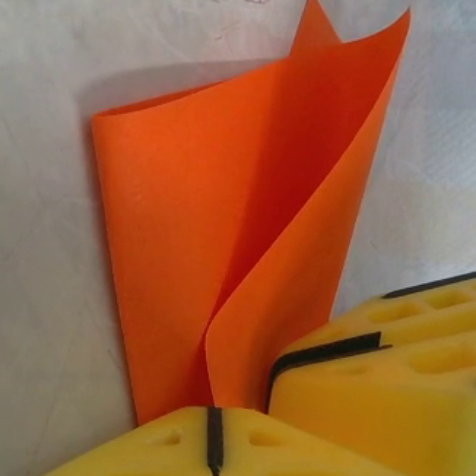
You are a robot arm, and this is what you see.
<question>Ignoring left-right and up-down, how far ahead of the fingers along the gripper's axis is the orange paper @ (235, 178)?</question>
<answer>1.9 cm.</answer>
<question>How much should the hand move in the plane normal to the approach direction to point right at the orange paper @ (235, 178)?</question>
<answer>0.3 cm right / 3.8 cm up.</answer>
